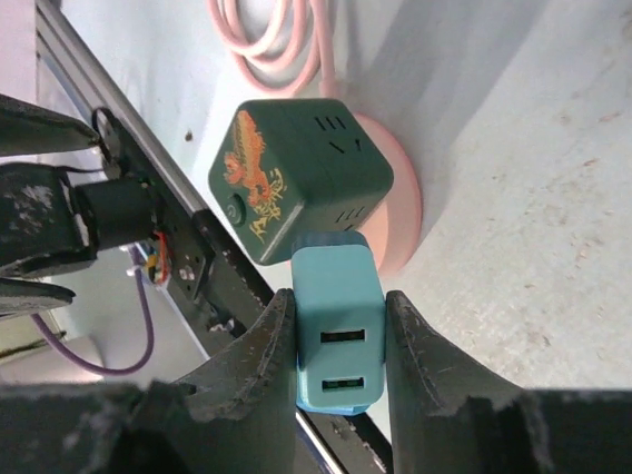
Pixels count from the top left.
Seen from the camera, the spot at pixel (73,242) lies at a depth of 38.6 centimeters.
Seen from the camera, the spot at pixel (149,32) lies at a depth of 41.2 centimeters.
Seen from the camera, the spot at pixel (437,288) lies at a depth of 25.7 centimeters.
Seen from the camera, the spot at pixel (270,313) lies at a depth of 12.3 centimeters.
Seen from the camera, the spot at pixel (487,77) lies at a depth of 20.9 centimeters.
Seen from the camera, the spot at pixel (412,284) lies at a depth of 26.8 centimeters.
